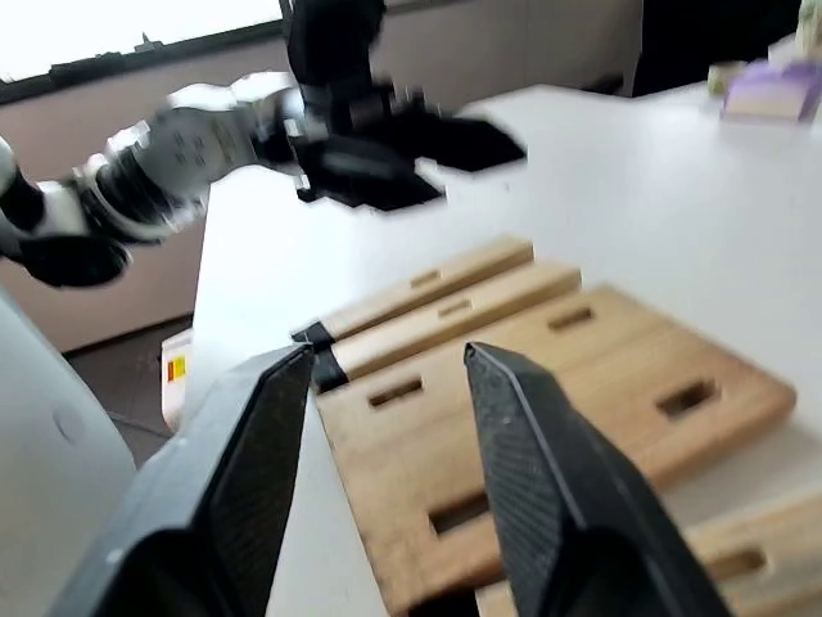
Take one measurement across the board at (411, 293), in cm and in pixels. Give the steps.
Actual size ≈ 21.6 cm
Endpoints: (298, 341), (531, 243)
Apparent size = √((531 - 298)² + (341 - 243)²) = 253 px
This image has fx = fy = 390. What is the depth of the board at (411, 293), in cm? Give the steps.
Distance from the camera = focal length × actual size / apparent size = 390 × 21.6 / 253 = 33.3 cm
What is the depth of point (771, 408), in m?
0.18
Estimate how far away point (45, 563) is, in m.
0.18
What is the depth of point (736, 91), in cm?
52.2
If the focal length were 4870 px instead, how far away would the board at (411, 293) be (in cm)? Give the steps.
Distance from the camera = focal length × actual size / apparent size = 4870 × 21.6 / 253 = 415.8 cm
